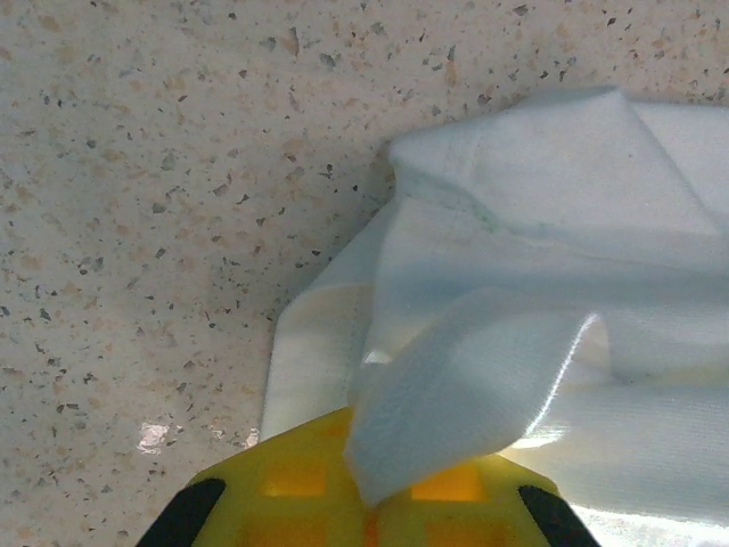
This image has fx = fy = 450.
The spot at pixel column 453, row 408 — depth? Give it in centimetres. 7.7 cm.
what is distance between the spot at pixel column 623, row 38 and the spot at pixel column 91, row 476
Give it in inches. 7.4 in.
